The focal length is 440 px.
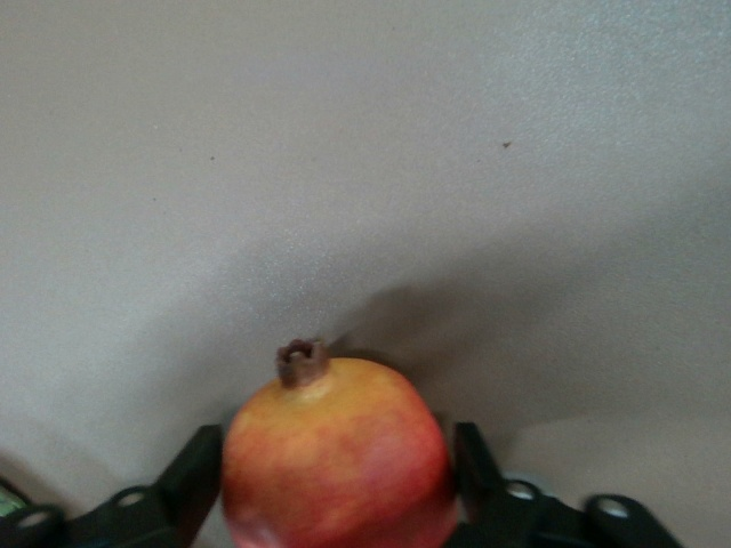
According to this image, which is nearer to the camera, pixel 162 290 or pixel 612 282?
pixel 612 282

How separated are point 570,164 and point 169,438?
0.205 meters

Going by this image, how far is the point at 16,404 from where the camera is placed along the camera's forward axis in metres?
0.231

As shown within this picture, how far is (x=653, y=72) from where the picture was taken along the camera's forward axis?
0.425 feet

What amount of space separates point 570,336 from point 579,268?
0.023 metres

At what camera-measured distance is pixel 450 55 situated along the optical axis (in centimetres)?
14.3

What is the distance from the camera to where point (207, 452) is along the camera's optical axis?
0.136 meters

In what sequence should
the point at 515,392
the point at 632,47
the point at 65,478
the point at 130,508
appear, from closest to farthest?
the point at 130,508 → the point at 632,47 → the point at 515,392 → the point at 65,478

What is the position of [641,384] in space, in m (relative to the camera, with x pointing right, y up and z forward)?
(0.091, -0.036, 0.147)

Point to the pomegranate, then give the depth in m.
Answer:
[338, 458], 0.121 m

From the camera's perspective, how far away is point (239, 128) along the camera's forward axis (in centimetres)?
16.8

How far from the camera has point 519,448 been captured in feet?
0.530

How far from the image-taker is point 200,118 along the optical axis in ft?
0.562

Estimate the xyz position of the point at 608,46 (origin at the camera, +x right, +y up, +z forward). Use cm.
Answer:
(7.2, 6.9, 13.1)

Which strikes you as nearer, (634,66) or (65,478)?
(634,66)

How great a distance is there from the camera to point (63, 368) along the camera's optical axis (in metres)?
0.217

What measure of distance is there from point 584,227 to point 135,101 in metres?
0.177

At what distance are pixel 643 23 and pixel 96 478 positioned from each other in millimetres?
299
